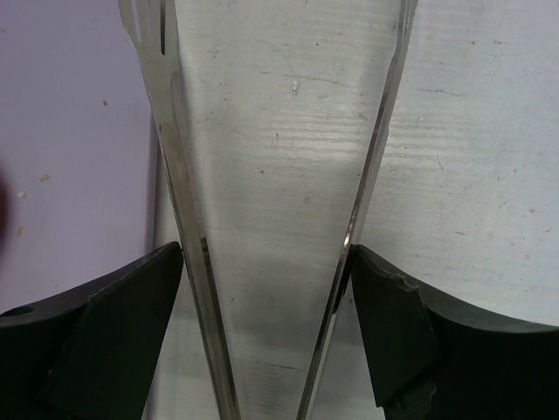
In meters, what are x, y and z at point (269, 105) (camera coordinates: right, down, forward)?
(-0.005, -0.048, 0.151)

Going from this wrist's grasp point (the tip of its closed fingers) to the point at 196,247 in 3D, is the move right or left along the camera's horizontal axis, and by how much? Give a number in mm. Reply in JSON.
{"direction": "left", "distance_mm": 33}

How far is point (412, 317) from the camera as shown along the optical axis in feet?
0.274

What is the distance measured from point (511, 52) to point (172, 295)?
169mm

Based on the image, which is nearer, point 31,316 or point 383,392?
point 31,316

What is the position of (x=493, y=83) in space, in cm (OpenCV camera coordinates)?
(8.7, -5.3, 13.7)

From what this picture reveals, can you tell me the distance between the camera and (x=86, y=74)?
0.159 meters

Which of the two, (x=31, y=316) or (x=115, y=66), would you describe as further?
(x=115, y=66)

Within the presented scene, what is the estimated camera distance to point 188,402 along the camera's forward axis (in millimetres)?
173

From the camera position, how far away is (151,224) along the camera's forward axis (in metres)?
0.163

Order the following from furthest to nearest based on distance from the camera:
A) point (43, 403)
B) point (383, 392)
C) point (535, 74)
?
point (535, 74) > point (383, 392) > point (43, 403)

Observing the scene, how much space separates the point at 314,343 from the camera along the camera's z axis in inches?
6.29

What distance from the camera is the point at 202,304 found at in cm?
16.5

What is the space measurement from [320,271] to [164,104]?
10.4 centimetres

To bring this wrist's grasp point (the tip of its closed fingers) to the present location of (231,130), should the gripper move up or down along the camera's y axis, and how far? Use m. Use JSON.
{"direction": "up", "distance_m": 0.055}

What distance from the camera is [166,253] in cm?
13.5

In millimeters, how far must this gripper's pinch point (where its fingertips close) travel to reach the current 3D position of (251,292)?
24

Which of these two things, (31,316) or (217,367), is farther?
(217,367)

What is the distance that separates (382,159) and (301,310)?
77 mm

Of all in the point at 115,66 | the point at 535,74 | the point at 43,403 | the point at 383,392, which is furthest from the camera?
the point at 115,66

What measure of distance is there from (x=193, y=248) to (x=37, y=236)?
0.084 metres

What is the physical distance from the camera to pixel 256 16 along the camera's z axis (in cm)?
14.8

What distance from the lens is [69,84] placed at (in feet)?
0.526

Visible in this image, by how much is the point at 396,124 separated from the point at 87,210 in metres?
0.150

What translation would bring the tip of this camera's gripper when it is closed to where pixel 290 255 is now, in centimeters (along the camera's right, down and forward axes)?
(1.1, 0.2, 0.7)

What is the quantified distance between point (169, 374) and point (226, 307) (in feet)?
0.157

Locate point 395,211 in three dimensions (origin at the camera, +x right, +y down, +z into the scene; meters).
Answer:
(0.050, -0.002, 0.148)
